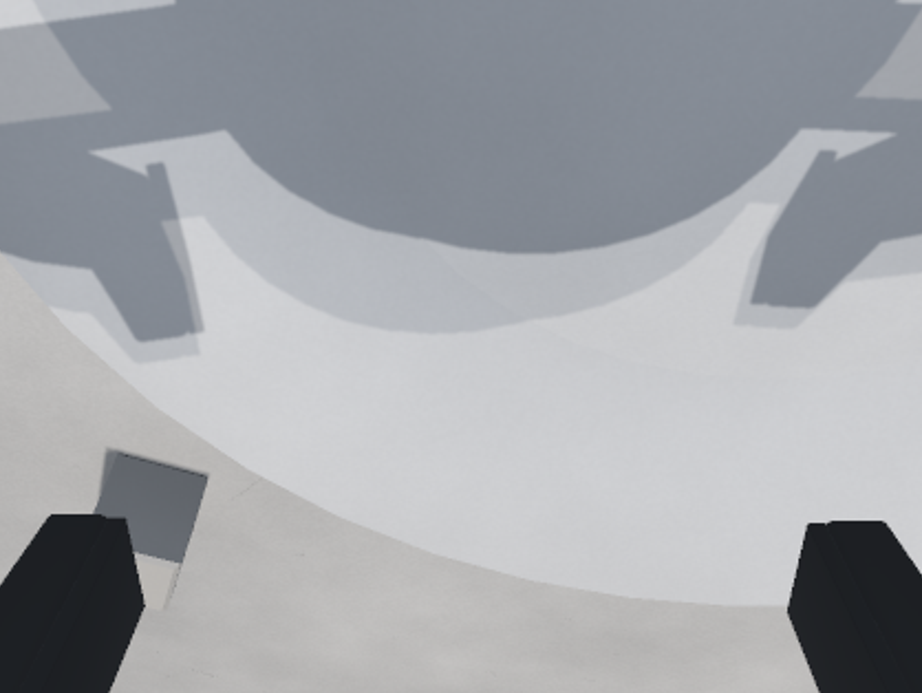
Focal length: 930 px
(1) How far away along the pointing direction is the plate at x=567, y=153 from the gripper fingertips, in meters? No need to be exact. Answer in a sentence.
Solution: The plate at x=567, y=153 lies ahead of the gripper tips, along the gripper axis, by 0.04 meters.
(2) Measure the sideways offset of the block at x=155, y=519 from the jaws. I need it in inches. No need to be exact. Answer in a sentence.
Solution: In the left-right direction, the block at x=155, y=519 is displaced from the claw by 2 inches to the left.
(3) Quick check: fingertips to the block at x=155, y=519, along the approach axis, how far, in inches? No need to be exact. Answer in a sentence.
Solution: In the pointing direction, the distance still to close between the jaws and the block at x=155, y=519 is 2 inches.
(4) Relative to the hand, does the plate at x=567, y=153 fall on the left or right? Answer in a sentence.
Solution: Aligning the TCP with the plate at x=567, y=153 requires a shift to the right.
